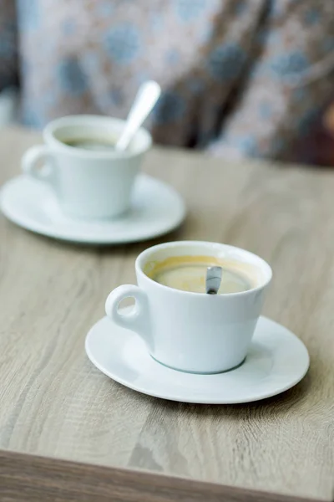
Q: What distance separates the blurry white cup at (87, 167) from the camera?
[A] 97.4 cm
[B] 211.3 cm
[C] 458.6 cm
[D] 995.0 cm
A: A
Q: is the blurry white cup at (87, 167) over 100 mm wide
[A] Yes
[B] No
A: B
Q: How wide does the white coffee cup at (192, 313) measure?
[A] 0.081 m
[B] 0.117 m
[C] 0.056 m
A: A
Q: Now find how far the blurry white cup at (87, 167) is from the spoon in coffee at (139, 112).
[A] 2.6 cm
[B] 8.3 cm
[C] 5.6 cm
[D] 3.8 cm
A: B
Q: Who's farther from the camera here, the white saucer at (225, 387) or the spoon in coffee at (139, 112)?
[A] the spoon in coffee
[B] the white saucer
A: A
